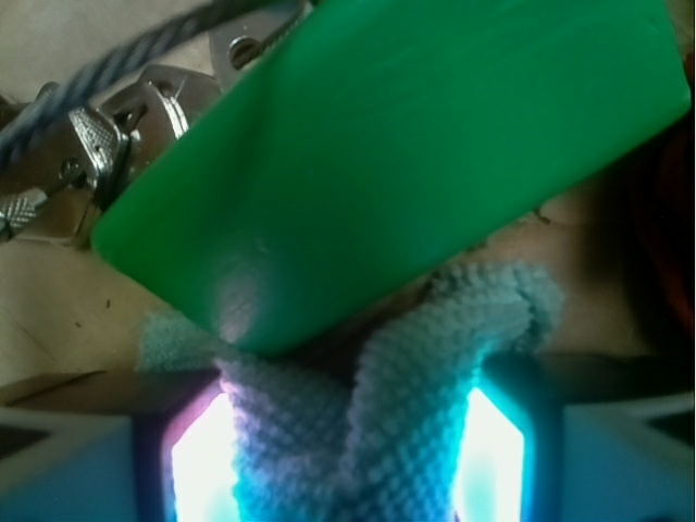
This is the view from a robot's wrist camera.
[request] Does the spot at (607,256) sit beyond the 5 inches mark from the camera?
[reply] No.
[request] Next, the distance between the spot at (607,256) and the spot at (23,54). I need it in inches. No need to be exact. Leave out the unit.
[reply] 5
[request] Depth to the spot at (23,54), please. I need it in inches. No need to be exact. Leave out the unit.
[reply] 2
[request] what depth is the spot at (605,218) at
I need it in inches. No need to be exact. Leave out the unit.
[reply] 3
